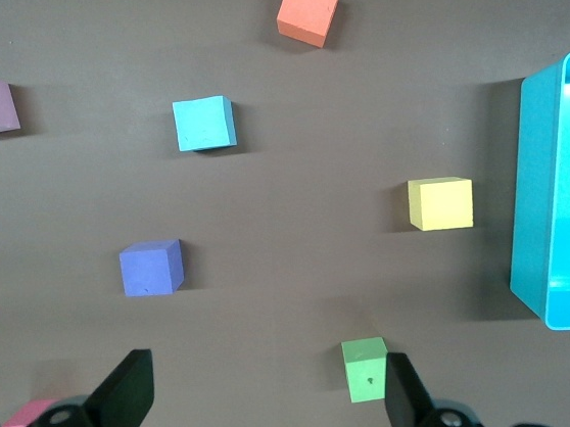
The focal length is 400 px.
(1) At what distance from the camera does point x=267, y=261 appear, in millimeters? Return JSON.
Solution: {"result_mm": 564}
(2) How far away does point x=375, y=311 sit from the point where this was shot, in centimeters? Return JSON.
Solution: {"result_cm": 57.0}
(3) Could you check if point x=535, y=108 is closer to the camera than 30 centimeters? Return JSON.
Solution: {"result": false}
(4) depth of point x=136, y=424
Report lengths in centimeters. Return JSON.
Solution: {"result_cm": 13.7}
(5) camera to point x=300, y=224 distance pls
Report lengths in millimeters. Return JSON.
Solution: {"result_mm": 554}
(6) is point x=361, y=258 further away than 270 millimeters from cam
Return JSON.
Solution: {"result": true}
